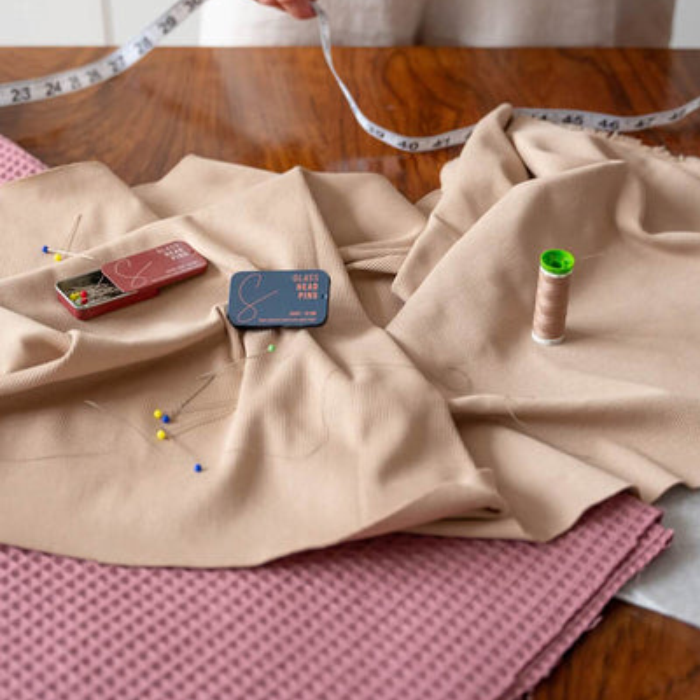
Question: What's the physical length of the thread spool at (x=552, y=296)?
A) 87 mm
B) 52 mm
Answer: B) 52 mm

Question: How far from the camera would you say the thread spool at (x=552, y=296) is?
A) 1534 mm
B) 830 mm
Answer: B) 830 mm

